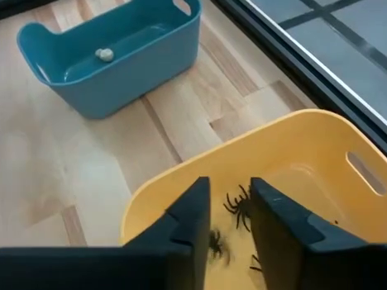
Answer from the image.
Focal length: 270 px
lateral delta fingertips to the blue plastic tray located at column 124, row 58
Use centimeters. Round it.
Left by 8 centimeters.
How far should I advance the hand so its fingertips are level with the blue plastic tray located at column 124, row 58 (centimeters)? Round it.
13 centimeters.
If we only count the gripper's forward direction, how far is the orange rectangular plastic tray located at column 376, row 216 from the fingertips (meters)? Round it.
0.05 meters.
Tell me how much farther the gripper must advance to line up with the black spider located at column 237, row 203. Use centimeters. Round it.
8 centimeters.
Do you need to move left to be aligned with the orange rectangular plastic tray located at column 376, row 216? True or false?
False.
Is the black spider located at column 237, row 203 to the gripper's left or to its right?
Right.
